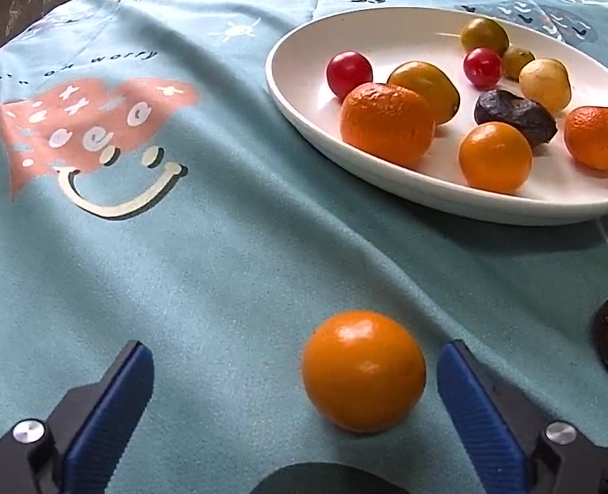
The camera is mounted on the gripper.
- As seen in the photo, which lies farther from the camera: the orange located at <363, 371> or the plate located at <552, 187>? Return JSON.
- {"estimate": "plate"}
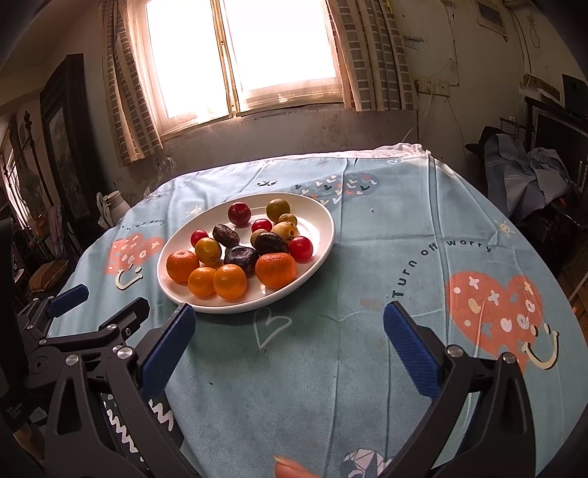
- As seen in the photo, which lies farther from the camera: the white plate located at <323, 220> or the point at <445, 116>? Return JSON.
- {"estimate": "point at <445, 116>"}
